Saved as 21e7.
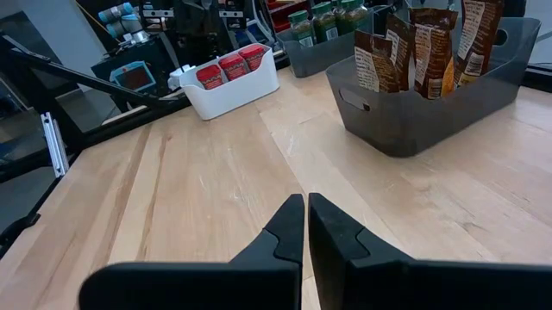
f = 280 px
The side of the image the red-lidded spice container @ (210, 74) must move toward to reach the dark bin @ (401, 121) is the right.
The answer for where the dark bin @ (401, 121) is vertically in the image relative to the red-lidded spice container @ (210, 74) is down.
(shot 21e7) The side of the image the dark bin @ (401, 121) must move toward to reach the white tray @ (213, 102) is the left.
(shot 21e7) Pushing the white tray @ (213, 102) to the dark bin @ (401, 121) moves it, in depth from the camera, closer
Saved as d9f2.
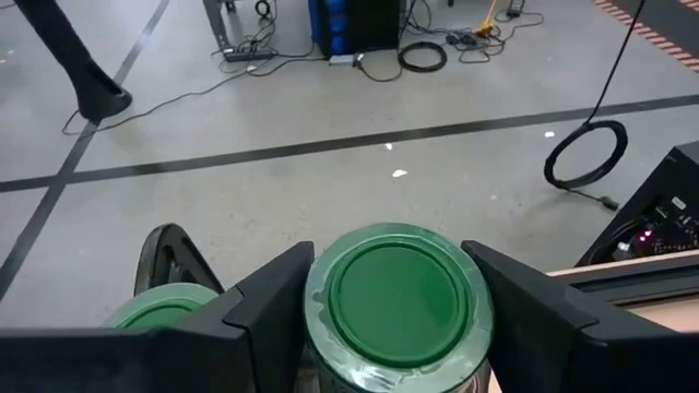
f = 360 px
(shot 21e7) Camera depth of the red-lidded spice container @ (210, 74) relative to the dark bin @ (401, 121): farther.
